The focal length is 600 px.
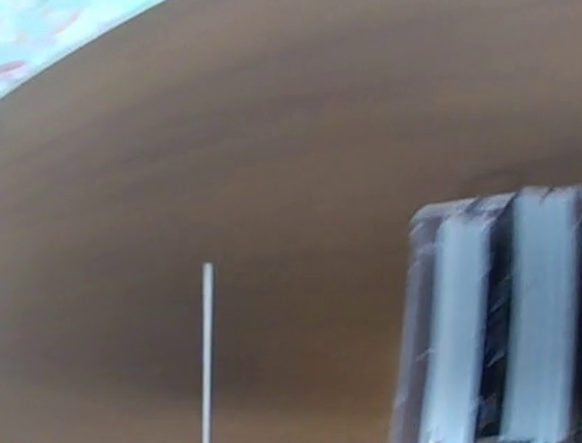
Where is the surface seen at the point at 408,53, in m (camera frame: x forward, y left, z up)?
(0.340, -0.072, 0.102)

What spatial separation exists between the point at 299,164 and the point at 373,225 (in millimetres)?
67

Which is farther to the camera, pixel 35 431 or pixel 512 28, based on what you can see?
pixel 35 431

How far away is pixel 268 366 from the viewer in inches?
12.33

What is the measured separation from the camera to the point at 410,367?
0.889 feet

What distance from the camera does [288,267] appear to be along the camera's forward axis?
1.083ft

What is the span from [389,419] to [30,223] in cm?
38.0

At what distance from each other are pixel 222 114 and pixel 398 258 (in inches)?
6.93

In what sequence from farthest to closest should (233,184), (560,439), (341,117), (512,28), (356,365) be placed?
(233,184)
(341,117)
(512,28)
(356,365)
(560,439)

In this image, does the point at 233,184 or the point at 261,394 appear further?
the point at 233,184

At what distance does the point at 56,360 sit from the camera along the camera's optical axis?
0.416m

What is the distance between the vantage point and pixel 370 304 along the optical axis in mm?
295

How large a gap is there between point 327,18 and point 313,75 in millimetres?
48

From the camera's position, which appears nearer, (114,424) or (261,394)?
(261,394)

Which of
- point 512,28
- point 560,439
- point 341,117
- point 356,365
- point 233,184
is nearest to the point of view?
point 560,439

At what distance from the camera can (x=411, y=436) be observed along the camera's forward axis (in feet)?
0.843

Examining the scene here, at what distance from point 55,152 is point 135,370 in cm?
25.5

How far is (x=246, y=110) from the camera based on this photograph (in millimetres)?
395

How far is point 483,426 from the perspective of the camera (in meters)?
0.192

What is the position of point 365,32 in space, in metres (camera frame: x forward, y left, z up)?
(0.364, -0.049, 0.123)

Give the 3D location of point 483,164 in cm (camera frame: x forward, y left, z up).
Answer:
(28.9, -9.8, 3.2)

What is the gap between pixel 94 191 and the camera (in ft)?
1.511

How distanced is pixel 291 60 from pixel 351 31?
0.153ft
